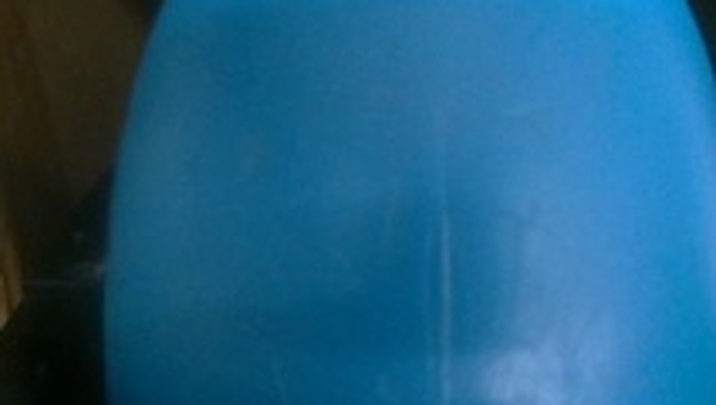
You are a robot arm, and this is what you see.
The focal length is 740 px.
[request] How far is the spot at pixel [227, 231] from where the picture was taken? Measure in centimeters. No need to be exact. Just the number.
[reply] 6
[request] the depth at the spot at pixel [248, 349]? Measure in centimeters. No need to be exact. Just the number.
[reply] 6
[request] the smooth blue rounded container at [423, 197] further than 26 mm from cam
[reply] Yes
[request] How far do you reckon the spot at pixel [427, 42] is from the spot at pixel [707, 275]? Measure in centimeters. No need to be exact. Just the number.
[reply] 3
